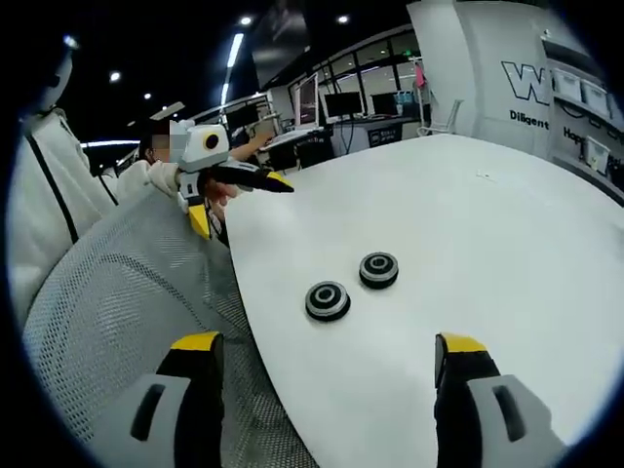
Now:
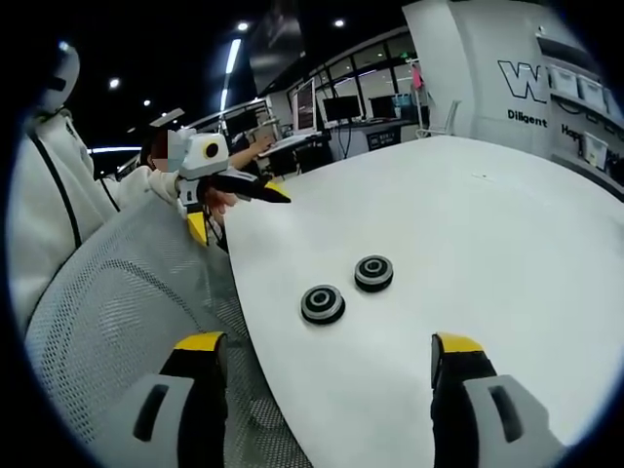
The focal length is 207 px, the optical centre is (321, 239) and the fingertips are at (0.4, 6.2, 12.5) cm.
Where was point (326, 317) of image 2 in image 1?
[331, 314]
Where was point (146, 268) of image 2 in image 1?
[146, 263]
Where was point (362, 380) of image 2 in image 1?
[367, 379]
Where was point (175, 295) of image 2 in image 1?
[176, 291]
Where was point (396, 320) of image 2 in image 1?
[401, 318]
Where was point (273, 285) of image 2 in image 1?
[275, 279]
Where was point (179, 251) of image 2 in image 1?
[179, 245]
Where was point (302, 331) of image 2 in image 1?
[306, 327]
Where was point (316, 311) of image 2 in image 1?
[321, 308]
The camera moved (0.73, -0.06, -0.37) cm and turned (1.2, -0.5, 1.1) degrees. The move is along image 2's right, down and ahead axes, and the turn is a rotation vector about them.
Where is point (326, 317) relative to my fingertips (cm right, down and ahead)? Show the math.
In image 1: (331, 314)
Lens distortion: small
Without the rotation = (331, 314) rotated by (-1.2, 0.5, -1.1) degrees = (334, 319)
Parallax in x = 334 − 326 = 8 px, too small to triangulate
Depth ≈ 18.4 cm
Right of the camera ≈ 0.5 cm
Down from the camera ≈ 7.3 cm
From the fingertips = (right, down, depth) − fingertips = (0.5, 7.3, 18.4) − (0.4, 6.2, 12.5) = (0.1, 1.1, 5.9) cm
Is that point where the fingertips would close? no
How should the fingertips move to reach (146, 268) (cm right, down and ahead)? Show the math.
In image 1: (146, 263)
Lens distortion: too large to triangulate
Depth ≈ 17.6 cm
Right of the camera ≈ -20.4 cm
Down from the camera ≈ 3.4 cm
From the fingertips = (right, down, depth) − fingertips = (-20.4, 3.4, 17.6) − (0.4, 6.2, 12.5) = (-20.8, -2.8, 5.1) cm
Is that point where the fingertips would close? no
